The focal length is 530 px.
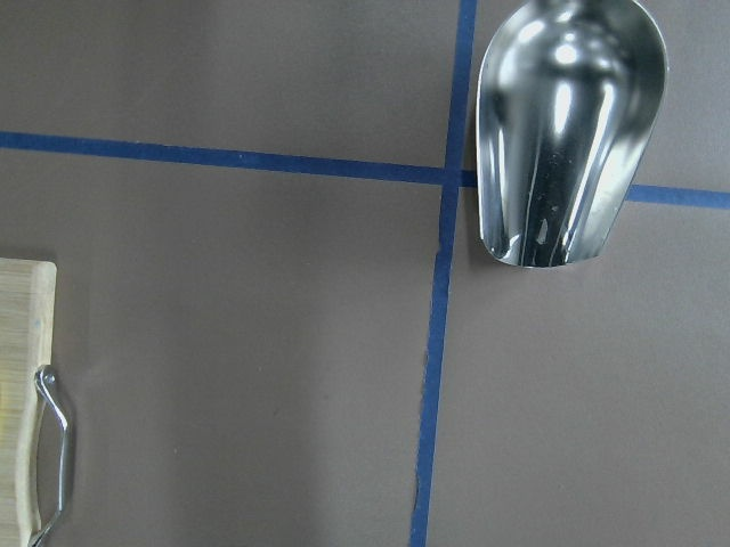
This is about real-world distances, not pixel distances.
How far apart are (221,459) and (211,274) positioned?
11.5cm

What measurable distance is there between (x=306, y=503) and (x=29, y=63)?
316mm

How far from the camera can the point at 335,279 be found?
1.055 feet

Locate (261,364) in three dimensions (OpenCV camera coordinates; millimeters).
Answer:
(-64, 57, 323)

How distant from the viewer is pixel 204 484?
32.6 centimetres

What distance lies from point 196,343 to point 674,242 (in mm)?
298

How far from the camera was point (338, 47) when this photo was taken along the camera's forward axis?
1.037 ft

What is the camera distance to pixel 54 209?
0.319 meters

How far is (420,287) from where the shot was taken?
0.322m

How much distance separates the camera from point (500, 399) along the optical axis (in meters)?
0.324

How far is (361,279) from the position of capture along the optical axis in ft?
1.055

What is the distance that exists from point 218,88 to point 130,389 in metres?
0.191

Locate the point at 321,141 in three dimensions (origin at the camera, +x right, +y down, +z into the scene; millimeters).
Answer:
(-27, -78, 318)

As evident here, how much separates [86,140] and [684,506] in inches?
16.98

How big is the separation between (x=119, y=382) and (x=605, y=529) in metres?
0.314

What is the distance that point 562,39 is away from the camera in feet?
0.940

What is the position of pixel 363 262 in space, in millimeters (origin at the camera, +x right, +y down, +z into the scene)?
(-2, -6, 321)

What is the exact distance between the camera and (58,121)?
0.317m
